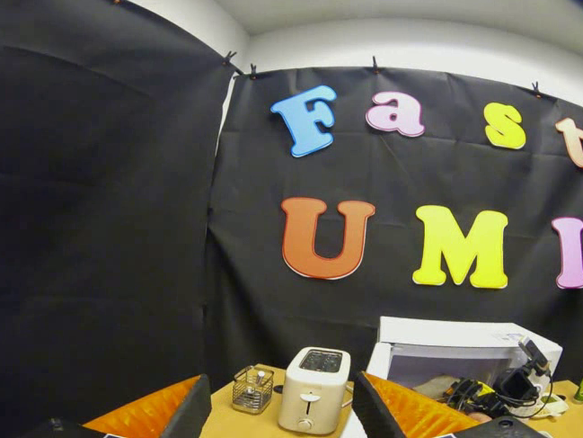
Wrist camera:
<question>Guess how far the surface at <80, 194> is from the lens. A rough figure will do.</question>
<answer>23 in.</answer>
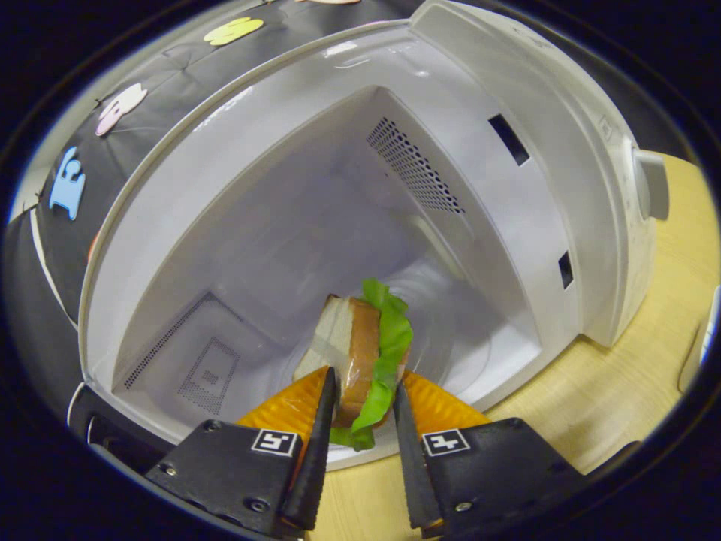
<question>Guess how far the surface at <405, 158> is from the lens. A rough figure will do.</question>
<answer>4 in.</answer>
